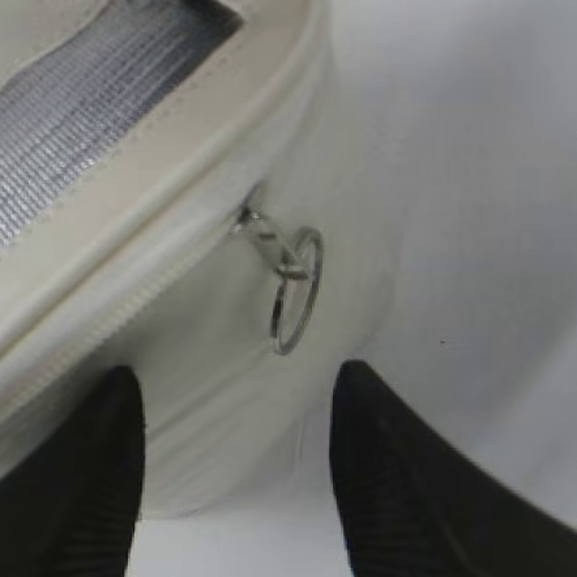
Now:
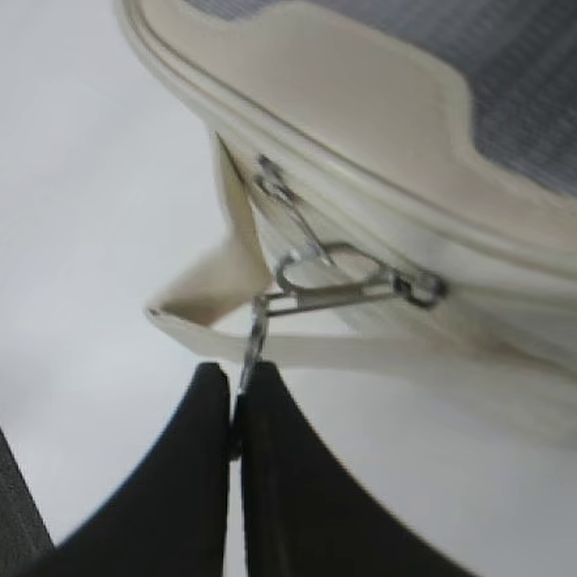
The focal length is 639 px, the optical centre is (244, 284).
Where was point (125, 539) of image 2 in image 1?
on the gripper
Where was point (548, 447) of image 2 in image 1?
hidden
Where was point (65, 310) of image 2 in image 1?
out of view
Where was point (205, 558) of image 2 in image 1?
on the gripper
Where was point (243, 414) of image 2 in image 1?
on the gripper
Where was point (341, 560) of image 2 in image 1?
on the gripper
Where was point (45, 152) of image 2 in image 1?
out of view
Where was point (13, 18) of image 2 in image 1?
out of view
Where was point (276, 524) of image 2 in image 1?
on the gripper
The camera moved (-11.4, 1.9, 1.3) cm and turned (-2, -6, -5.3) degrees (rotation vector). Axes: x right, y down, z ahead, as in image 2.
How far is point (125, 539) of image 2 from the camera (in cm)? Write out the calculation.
Match in image 1: it moves with the camera, so can't triangulate
Depth by eye: about 6.8 cm
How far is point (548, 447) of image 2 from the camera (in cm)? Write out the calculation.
Match in image 1: hidden, so can't triangulate
Depth by eye: about 18.3 cm
